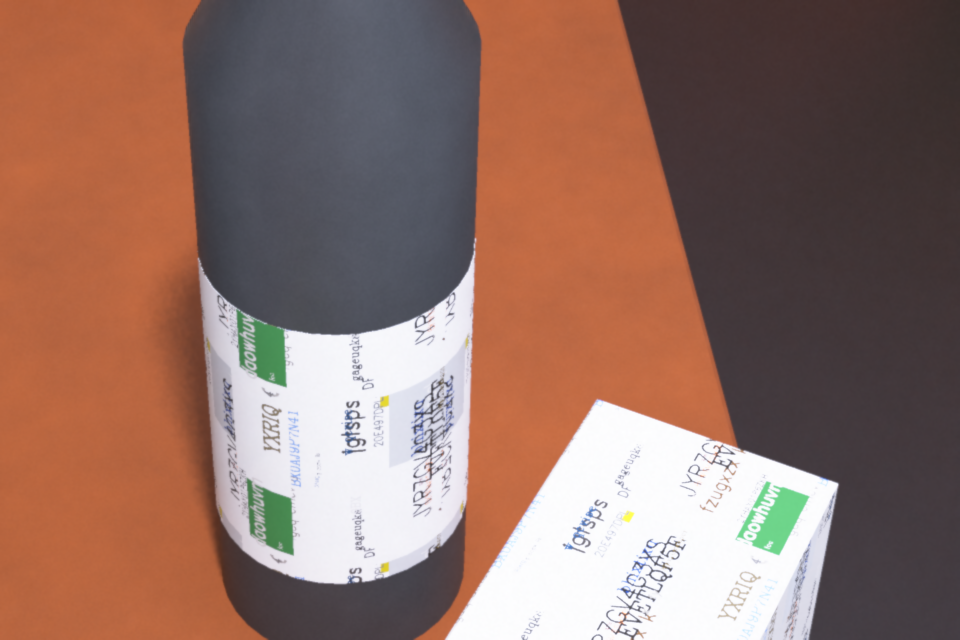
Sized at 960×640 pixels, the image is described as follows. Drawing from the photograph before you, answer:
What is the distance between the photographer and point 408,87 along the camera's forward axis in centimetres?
65.7

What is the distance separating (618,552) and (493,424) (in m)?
0.344

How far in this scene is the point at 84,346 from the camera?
92.3 centimetres

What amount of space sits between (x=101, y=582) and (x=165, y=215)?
0.203 metres

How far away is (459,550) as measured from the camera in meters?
0.818

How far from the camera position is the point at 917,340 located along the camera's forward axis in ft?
6.081

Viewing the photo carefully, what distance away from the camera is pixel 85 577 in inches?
32.89

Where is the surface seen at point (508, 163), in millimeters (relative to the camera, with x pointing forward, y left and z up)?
(1014, -12, 68)

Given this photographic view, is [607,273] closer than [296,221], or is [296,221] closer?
[296,221]

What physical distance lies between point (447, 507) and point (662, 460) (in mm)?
221

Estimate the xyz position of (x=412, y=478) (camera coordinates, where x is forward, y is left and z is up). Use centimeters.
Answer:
(76.1, 2.2, -5.2)

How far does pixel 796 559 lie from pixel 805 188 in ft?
4.786

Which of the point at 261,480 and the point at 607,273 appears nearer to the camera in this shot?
the point at 261,480

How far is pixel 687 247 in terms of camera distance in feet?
6.328

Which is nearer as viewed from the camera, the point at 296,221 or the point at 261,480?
the point at 296,221

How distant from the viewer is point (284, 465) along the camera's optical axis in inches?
29.50

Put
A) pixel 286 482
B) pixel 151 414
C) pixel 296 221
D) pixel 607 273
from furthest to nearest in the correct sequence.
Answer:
1. pixel 607 273
2. pixel 151 414
3. pixel 286 482
4. pixel 296 221

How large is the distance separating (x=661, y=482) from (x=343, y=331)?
16.3 centimetres

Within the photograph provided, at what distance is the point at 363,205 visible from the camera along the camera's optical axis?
0.672 metres

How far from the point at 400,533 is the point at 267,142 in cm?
17.2

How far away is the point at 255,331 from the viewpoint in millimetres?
714

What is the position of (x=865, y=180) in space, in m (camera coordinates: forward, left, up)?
(1.999, -0.331, 0.120)

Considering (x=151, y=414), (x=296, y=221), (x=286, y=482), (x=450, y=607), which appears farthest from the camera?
(x=151, y=414)
